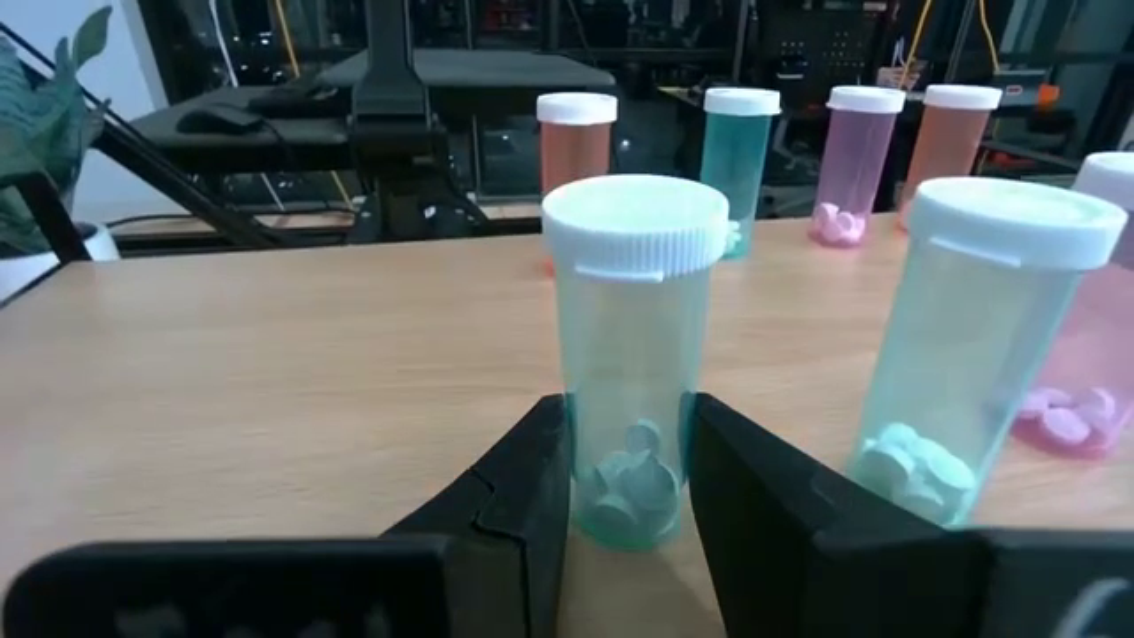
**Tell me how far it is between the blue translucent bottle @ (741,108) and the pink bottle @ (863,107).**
~52 millimetres

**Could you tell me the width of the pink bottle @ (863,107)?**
~23 millimetres

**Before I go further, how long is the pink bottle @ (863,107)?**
~63 millimetres

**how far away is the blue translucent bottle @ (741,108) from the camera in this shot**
~204 millimetres

